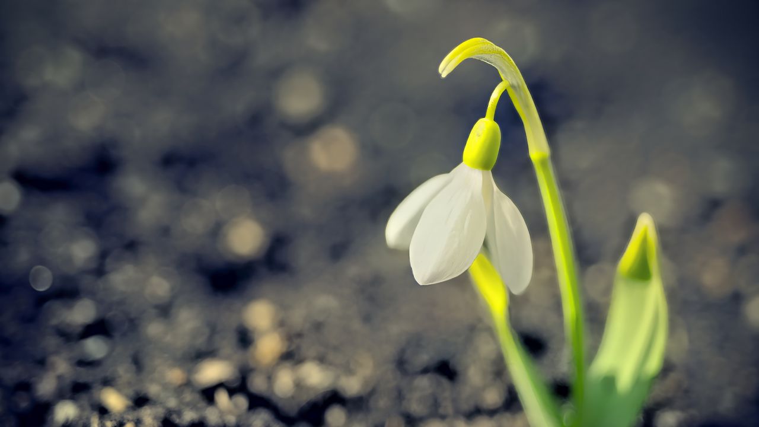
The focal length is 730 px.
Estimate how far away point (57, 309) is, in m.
0.178
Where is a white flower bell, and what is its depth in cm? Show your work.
Position in the image: (463, 219)
Edges: (446, 279), (491, 119)
Apparent size = √((491 - 446)² + (279 - 119)²) = 166 px
True size ≈ 2.7 cm
Depth = focal length · true size / apparent size = 730 · 2.7 / 166 = 11.9 cm
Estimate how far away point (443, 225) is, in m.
0.117
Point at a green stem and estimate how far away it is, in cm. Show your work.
Position in the image: (564, 269)
Edges: (545, 153), (577, 417)
Apparent size = √((577 - 545)² + (417 - 153)²) = 266 px
True size ≈ 4.8 cm
Depth = focal length · true size / apparent size = 730 · 4.8 / 266 = 13.2 cm
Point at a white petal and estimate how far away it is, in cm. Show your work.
Position in the image: (509, 242)
Edges: (491, 175), (520, 292)
Apparent size = √((520 - 491)² + (292 - 175)²) = 121 px
True size ≈ 2.0 cm
Depth = focal length · true size / apparent size = 730 · 2.0 / 121 = 12.1 cm
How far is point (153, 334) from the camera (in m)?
0.176
